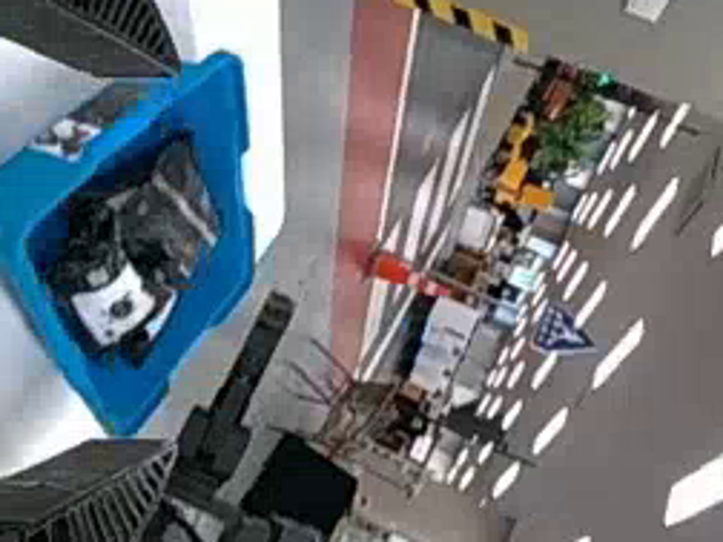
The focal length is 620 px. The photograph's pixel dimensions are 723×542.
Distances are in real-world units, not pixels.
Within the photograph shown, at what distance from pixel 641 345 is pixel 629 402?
651 millimetres

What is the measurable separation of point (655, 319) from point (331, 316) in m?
3.065

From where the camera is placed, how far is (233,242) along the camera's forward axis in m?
0.673

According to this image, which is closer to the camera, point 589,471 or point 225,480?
point 225,480

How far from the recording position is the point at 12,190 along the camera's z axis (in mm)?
398

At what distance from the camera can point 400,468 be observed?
8.298 m

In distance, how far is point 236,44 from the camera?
2.038ft

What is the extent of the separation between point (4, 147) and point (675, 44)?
2390 millimetres

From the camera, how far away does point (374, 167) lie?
167.67 inches

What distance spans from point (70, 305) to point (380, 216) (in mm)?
4449

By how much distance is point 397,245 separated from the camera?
6.002 m

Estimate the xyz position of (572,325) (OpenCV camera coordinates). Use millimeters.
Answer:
(1728, 444, 4975)

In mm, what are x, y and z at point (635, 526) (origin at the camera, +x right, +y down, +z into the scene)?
(1914, 1783, 4220)

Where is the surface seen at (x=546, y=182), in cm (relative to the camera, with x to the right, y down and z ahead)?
(320.3, -154.1, 1049.2)

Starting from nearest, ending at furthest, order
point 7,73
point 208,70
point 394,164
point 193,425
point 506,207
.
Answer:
point 7,73, point 208,70, point 193,425, point 394,164, point 506,207

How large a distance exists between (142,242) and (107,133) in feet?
0.415

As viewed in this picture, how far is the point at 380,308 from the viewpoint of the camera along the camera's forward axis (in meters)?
6.419

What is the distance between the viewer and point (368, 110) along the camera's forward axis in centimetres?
365.2

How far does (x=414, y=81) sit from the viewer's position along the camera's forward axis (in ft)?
13.834

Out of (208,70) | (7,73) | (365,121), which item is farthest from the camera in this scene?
(365,121)

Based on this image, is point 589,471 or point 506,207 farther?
point 506,207

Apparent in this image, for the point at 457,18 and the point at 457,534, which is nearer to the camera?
the point at 457,18

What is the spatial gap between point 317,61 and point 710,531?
10.577 feet
